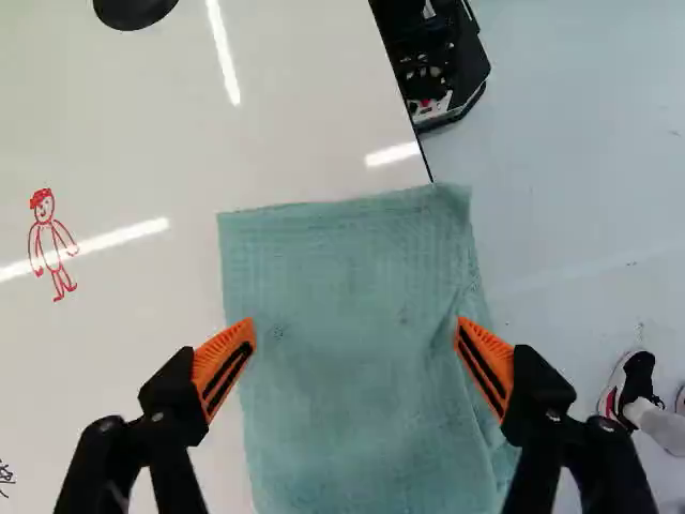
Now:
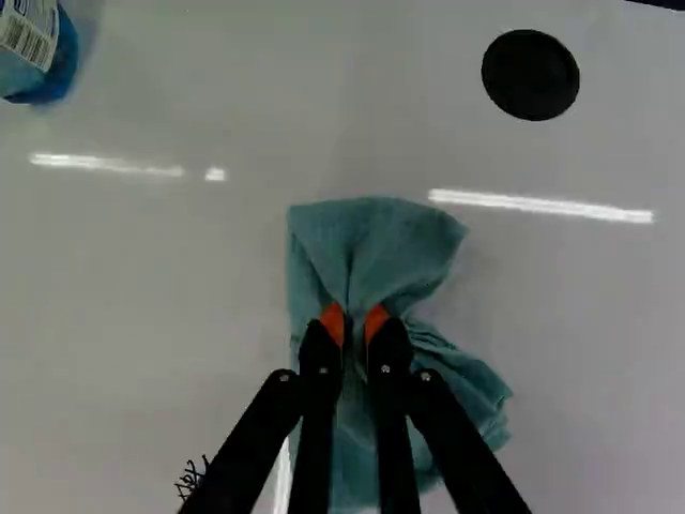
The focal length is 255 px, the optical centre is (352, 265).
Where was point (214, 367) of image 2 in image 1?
out of view
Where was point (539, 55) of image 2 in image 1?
out of view
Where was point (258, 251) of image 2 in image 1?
out of view
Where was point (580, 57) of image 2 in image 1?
out of view
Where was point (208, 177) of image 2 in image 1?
out of view
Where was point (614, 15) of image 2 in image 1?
out of view
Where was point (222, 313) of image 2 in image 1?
out of view
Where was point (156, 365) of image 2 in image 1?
out of view
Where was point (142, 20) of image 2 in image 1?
out of view
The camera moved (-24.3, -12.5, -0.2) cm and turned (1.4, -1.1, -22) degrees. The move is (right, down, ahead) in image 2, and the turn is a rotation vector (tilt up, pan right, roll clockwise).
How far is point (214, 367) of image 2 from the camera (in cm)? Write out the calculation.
In image 1: out of view, so can't triangulate
Depth by eye ≈ 21.0 cm
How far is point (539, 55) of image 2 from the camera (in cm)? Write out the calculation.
In image 1: out of view, so can't triangulate
Depth by eye ≈ 22.7 cm
